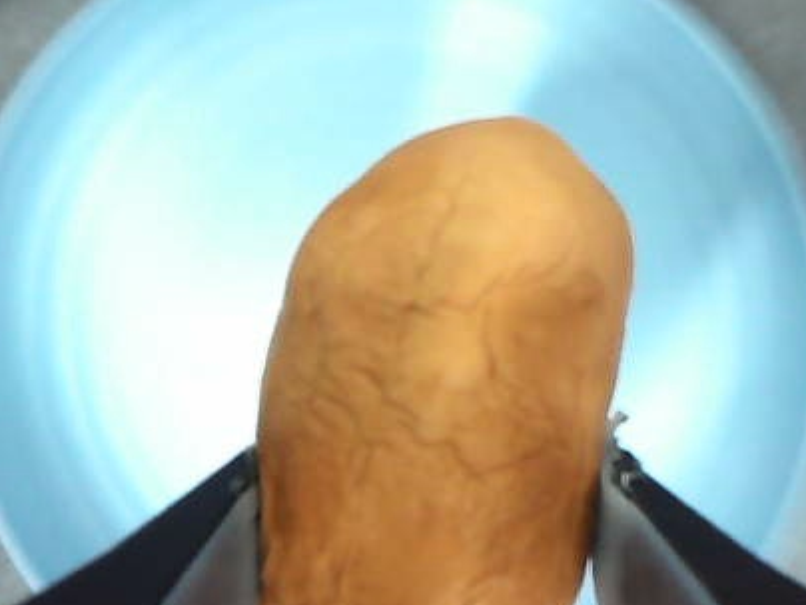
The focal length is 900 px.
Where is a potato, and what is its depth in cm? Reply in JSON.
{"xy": [445, 344], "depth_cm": 10.7}
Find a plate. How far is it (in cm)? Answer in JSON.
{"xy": [162, 158], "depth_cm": 21.7}
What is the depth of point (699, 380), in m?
0.219
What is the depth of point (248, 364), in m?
0.223
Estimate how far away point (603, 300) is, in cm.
11.7
